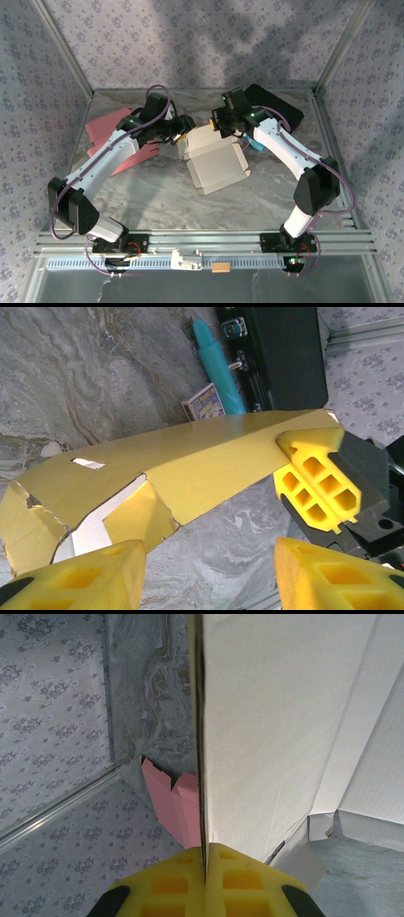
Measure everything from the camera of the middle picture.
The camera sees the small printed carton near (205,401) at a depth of 0.37m.
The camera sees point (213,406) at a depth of 0.38m.
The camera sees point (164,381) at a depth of 0.34m.
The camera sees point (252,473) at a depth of 0.13m.
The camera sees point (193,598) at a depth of 0.44m.
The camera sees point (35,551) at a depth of 0.11m.
